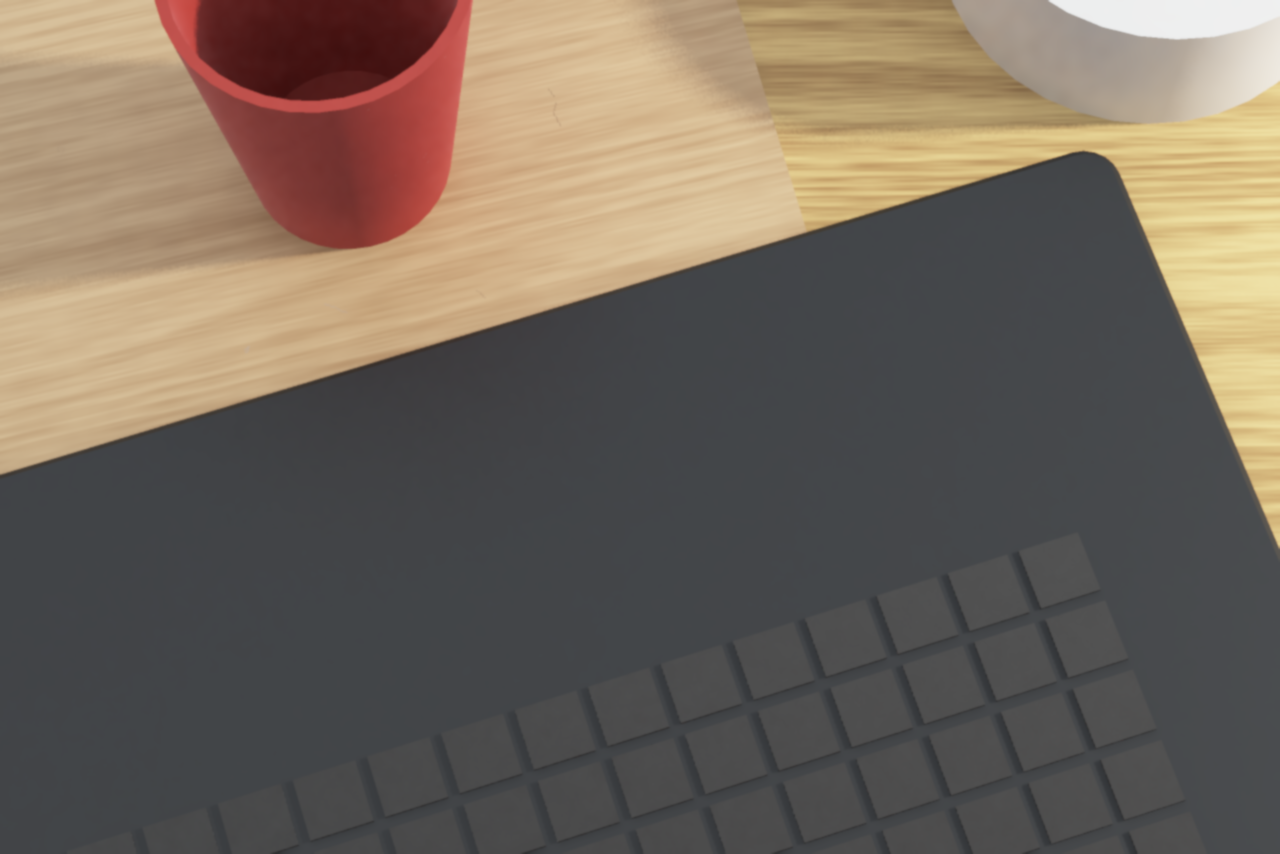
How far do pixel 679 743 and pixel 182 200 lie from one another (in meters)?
0.203

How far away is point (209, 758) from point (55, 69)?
20.4 centimetres

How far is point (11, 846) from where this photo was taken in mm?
763

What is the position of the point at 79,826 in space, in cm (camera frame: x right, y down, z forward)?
(-13.7, 9.7, 76.5)

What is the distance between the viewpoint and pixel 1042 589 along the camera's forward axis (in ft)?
2.578

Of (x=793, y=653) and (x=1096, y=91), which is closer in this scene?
(x=793, y=653)

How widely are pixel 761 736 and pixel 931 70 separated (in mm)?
198

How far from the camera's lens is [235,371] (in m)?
0.821

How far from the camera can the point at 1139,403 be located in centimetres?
80.5

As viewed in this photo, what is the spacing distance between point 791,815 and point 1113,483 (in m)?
0.120

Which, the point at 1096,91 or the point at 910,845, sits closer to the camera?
the point at 910,845

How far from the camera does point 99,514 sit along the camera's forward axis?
794 mm

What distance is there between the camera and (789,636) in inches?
30.76

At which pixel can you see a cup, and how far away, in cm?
(340, 145), 75.8 cm

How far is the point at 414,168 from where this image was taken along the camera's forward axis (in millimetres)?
795

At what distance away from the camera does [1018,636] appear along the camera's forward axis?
0.781 meters

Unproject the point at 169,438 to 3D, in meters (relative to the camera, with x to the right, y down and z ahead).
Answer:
(-0.120, 0.003, 0.801)
